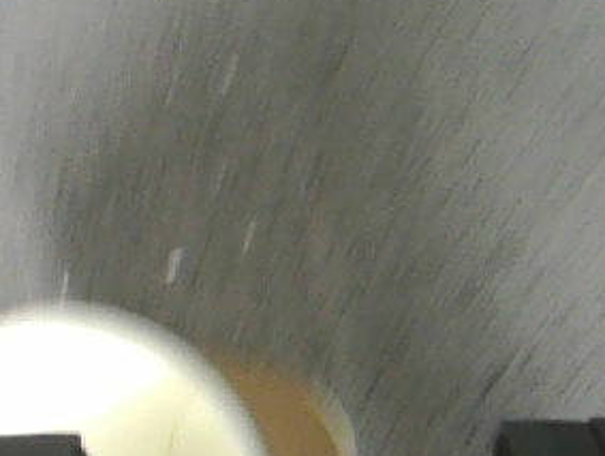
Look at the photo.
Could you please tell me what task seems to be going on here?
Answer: The camera seems to be moving with a gripper near a pale, rounded object, though the exact task is unclear.
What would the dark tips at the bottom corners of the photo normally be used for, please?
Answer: Grasping and holding things
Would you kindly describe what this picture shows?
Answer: It is a motion-blurred view of a grey surface with pale streaks, with a bright white, rounded object and a brownish-orange shape with a pale rim at the bottom, and dark tips in the lower corners.
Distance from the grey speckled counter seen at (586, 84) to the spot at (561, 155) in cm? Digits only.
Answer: 2.3
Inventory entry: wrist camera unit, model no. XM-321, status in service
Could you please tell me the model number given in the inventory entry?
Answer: XM-321
